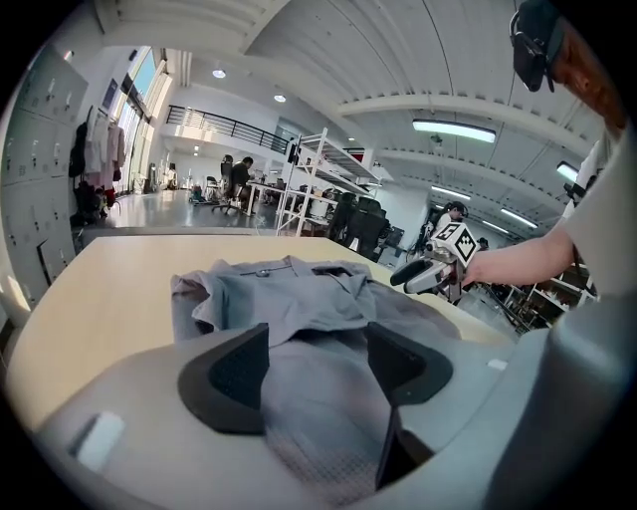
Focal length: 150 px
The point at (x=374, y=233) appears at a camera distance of 175.1 centimeters.
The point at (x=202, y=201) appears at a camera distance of 333.0 centimeters.
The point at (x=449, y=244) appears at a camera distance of 24.6 centimeters.
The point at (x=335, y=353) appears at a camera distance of 18.6 centimeters.
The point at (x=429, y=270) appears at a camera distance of 26.2 centimeters.
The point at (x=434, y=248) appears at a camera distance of 28.9 centimeters.
